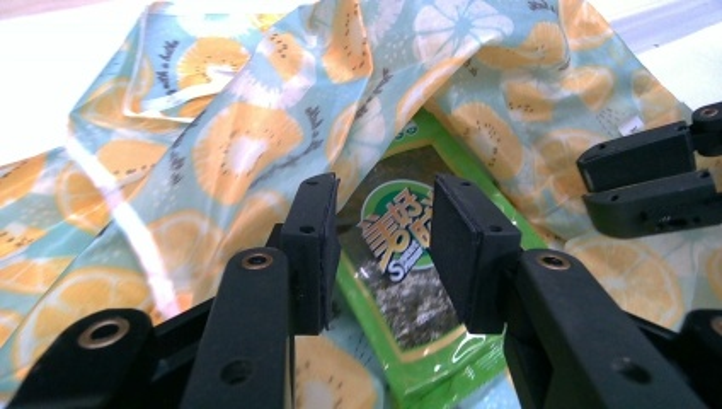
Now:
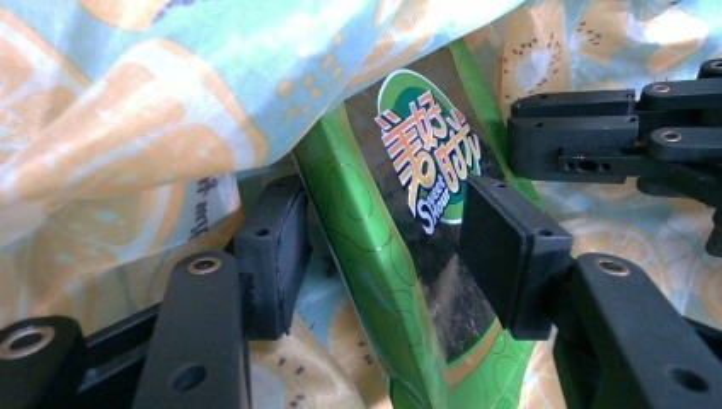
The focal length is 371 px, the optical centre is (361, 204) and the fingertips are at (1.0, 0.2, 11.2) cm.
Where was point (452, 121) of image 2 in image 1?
[427, 201]
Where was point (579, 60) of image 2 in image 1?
[526, 124]
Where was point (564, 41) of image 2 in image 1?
[497, 120]
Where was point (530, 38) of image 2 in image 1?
[464, 128]
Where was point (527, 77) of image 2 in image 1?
[484, 150]
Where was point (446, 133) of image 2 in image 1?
[421, 211]
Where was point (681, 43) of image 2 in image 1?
[594, 85]
